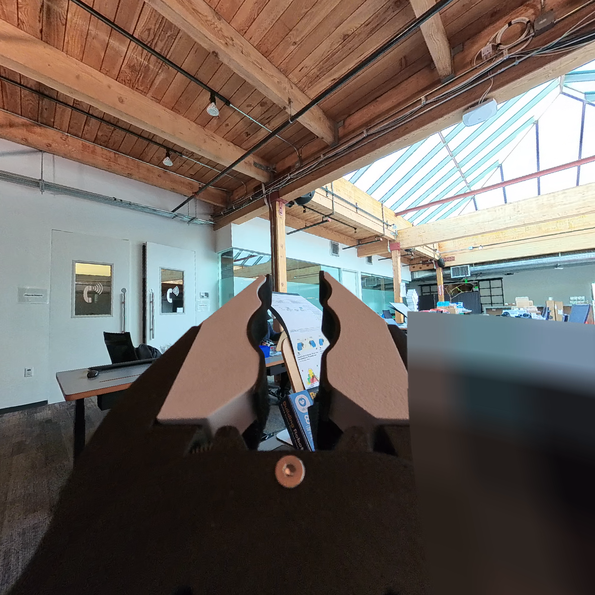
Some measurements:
* **front-most of the blue booklet located at 299,418, the wooden post located at 278,251:** the blue booklet
* **depth reading for the desk located at 96,380:** 1.51 metres
* **depth at the stand located at 291,362:** 0.74 metres
* **extra camera distance the spot at 215,130 compared to the spot at 389,140:** 0.47 metres
* **the spot at 60,297 depth estimate:** 3.46 metres
* **estimated depth of the spot at 75,281:** 3.58 metres
* **distance from camera to the spot at 5,431:** 2.54 metres
* **lens-to-spot at 294,192 distance:** 3.71 metres
